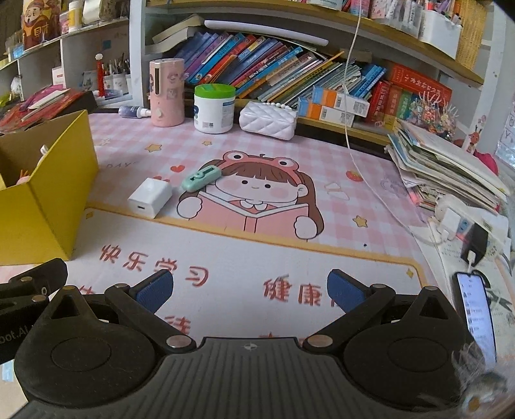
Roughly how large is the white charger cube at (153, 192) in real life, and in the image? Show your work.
True span ≈ 6.0 cm
Edge pixels: (136, 214), (163, 180)
Apparent span = √((163 - 136)² + (214 - 180)²) = 43 px
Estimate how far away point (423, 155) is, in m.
0.36
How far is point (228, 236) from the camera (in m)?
0.30
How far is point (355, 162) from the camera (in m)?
0.50
